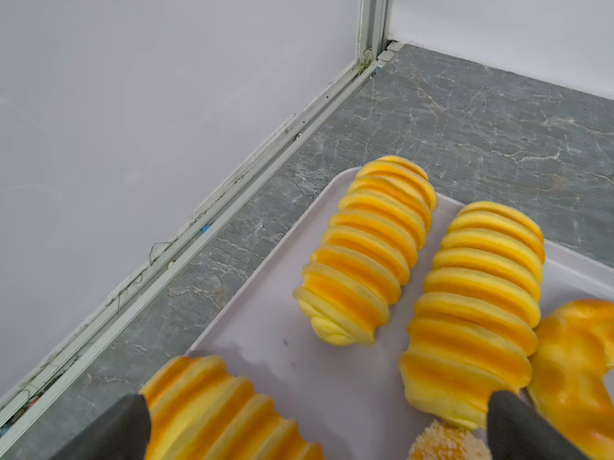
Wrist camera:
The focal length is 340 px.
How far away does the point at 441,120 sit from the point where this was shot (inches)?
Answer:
Close to 14.2 in.
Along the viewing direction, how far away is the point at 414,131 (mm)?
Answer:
Somewhere near 352 mm.
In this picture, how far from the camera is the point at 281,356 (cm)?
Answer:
The depth is 22.1 cm.
